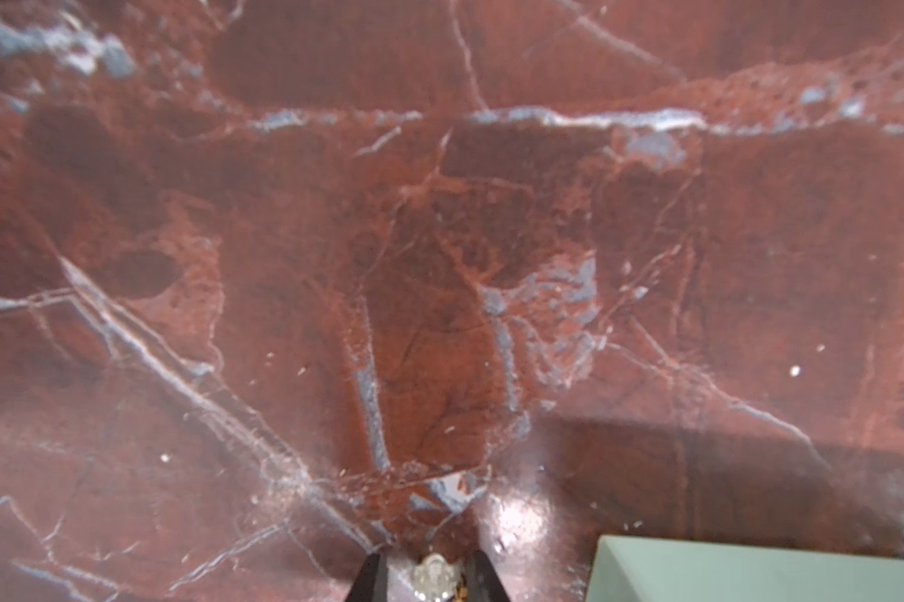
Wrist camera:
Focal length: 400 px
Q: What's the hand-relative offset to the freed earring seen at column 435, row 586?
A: Right: 0.1 inches, down: 0.0 inches, back: 0.1 inches.
